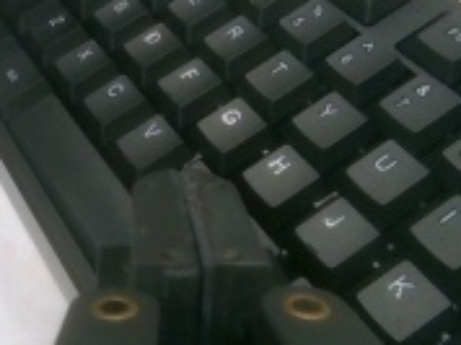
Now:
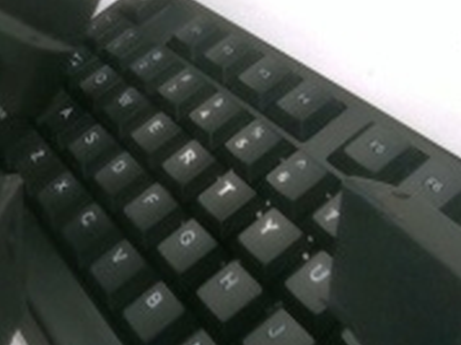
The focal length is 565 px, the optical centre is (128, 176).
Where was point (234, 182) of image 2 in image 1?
[288, 63]
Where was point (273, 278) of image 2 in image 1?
[333, 166]
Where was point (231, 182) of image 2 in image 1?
[285, 63]
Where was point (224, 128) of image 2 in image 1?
[277, 4]
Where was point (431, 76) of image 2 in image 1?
out of view
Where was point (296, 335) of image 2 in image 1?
[358, 225]
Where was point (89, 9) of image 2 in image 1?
out of view
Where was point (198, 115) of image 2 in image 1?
out of view
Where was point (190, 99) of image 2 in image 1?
out of view
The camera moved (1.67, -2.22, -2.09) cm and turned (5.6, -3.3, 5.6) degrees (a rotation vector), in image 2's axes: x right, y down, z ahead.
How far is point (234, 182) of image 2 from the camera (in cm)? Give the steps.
Same point in image 1: (288, 63)
Lens distortion: small
Without the rotation = (288, 63) rotated by (-5.6, 3.3, -5.6) degrees = (312, 101)
Parallax in y = 101 - 182 = -81 px
Pixels from centre = 101 - 176 = -75 px
Depth = (focal length × move down - pixels from centre × move ahead) / parallax = (565 × (-2.22) - (-75) × (-2.09)) / (-81) = (-1254.3 - 156.75) / (-81) = -1411.05 / (-81) = 17.4 cm
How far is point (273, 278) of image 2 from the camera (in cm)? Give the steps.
Same point in image 1: (333, 166)
Lens distortion: small
Without the rotation = (333, 166) rotated by (-5.6, 3.3, -5.6) degrees = (372, 200)
Parallax in x = 372 - 273 = 99 px
Pixels from centre = 372 - 128 = 244 px
Depth = (focal length × move right - pixels from centre × move ahead) / parallax = (565 × 1.67 - 244 × (-2.09)) / 99 = (943.55 - (-509.96)) / 99 = 1453.51 / 99 = 14.7 cm
